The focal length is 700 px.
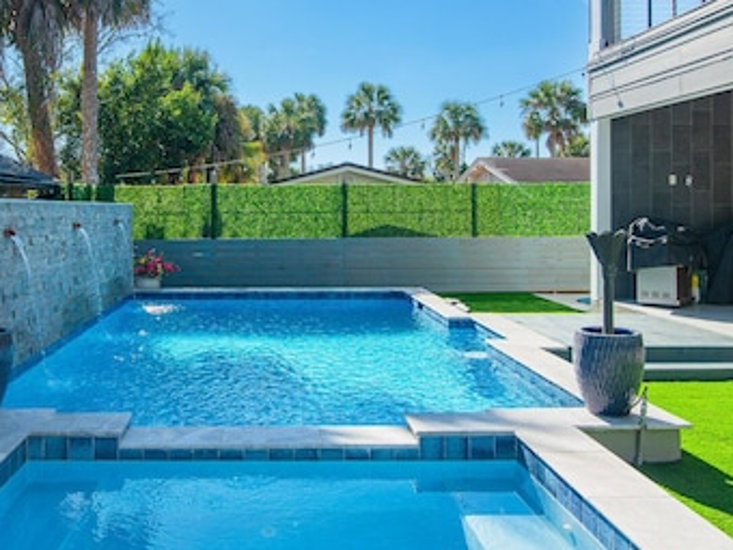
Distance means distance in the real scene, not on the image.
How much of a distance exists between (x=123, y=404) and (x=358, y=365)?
3.12m

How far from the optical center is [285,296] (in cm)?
1387

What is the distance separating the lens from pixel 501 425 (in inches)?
222

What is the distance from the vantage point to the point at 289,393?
745 centimetres

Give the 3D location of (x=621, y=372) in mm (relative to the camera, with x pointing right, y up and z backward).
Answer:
(1845, -690, -5574)

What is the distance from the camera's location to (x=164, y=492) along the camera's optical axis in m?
4.87

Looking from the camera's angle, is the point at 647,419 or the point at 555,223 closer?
the point at 647,419

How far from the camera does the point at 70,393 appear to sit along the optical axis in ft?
23.8

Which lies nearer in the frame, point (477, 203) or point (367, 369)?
point (367, 369)

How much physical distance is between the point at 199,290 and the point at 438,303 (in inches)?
183

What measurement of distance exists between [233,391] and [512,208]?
9581 millimetres

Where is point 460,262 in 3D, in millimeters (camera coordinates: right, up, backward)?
(1899, 311, -15140)

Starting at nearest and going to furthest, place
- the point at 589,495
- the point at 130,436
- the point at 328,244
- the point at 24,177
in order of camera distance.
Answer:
the point at 589,495 < the point at 130,436 < the point at 24,177 < the point at 328,244

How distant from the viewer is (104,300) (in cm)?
1189

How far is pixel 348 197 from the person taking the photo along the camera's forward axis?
1530 centimetres

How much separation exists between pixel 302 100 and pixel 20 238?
34.9 meters

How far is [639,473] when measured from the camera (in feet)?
16.0

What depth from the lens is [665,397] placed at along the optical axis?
23.3 feet

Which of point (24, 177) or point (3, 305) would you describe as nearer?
point (3, 305)

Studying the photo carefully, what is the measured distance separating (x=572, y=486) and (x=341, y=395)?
3218mm

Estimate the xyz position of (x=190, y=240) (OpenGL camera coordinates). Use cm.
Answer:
(-380, 74, -1467)

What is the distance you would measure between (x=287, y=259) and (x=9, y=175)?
5896 mm

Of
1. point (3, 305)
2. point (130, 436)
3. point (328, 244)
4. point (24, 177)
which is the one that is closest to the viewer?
point (130, 436)
